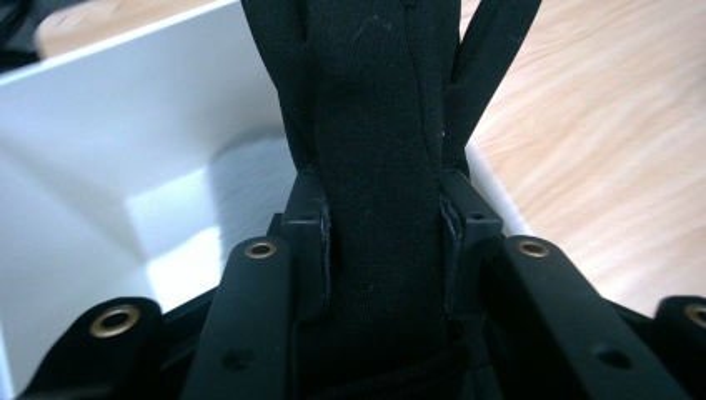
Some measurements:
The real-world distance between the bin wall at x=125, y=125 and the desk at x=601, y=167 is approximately thirty-nine centimetres.
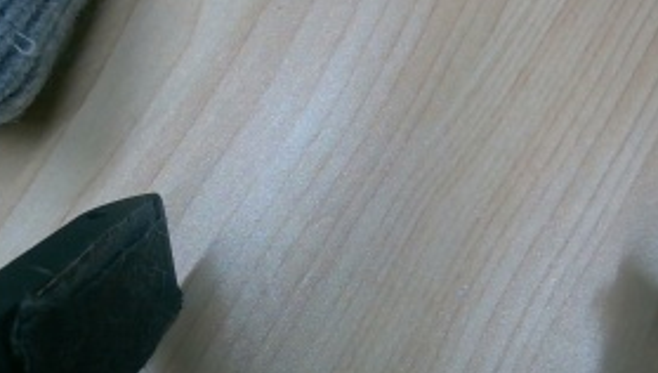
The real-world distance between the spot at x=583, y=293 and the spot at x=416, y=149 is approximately four centimetres.
